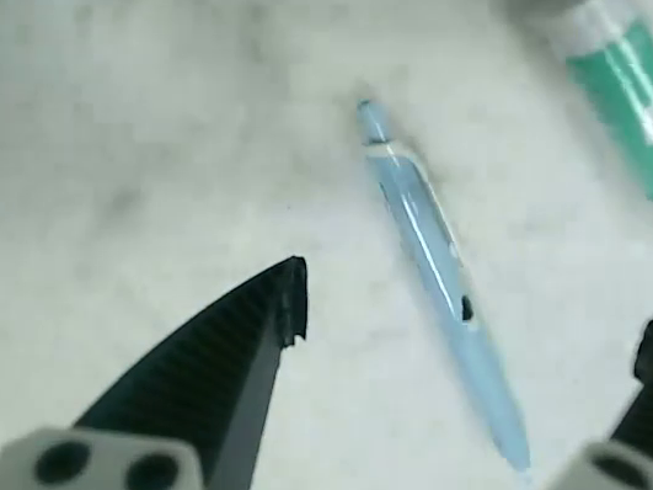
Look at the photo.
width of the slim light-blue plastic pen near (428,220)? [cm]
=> 1.3 centimetres
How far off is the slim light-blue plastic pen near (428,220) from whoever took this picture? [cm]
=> 17.1 centimetres
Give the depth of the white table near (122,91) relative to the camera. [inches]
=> 6.1 inches
